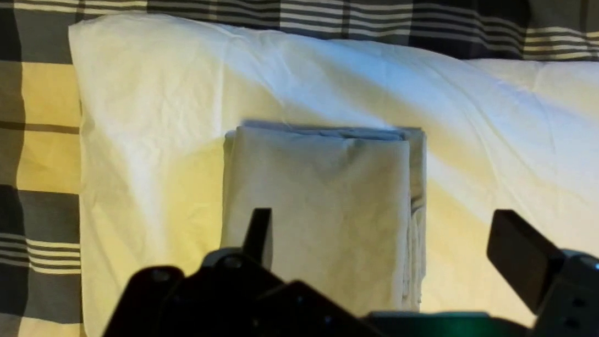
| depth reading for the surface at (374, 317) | 10 cm |
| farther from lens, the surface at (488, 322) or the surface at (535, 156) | the surface at (535, 156) |
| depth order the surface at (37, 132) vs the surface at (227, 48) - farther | the surface at (37, 132) |
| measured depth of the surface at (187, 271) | 43 cm |
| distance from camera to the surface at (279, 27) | 47 cm |
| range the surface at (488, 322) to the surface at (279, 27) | 44 cm |
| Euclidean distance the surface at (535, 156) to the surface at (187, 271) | 38 cm |
